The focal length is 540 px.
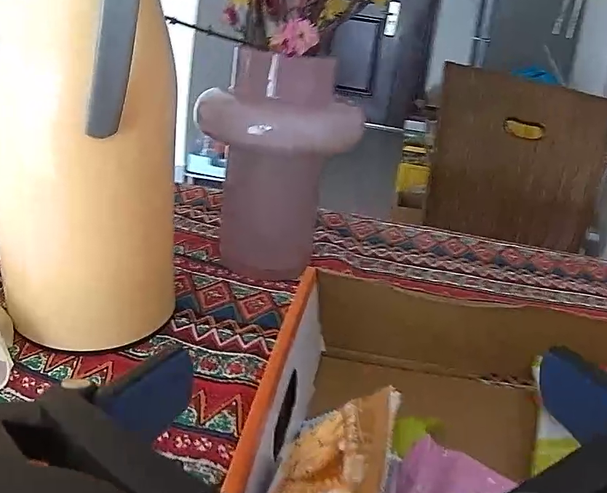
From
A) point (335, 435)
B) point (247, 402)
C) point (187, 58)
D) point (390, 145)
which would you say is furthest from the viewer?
point (390, 145)

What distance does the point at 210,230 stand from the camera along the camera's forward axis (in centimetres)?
57.1

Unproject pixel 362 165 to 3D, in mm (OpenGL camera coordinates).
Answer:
(383, 528, -3507)

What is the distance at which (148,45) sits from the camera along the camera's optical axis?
1.014ft

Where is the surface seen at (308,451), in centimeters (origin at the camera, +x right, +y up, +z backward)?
(0.1, -8.5, -21.5)

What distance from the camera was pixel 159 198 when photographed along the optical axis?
1.175 ft

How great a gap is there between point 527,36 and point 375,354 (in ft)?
9.269

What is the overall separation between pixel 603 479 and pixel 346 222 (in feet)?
1.876

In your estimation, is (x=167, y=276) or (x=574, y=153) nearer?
(x=167, y=276)

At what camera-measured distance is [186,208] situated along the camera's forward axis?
616 millimetres

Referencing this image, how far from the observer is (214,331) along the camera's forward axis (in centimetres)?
40.5

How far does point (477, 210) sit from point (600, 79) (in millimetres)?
1589

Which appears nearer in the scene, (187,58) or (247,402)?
(247,402)

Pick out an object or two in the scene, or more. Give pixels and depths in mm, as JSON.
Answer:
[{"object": "yellow thermos jug", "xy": [84, 141], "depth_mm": 297}, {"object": "cookie packet", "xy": [338, 443], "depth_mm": 208}, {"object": "pink packet", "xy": [447, 468], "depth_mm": 236}]

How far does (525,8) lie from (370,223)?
2.575 m

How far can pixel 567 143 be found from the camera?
105.5 cm

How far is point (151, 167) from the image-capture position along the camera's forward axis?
1.116 feet

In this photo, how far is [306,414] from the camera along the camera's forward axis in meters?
0.331
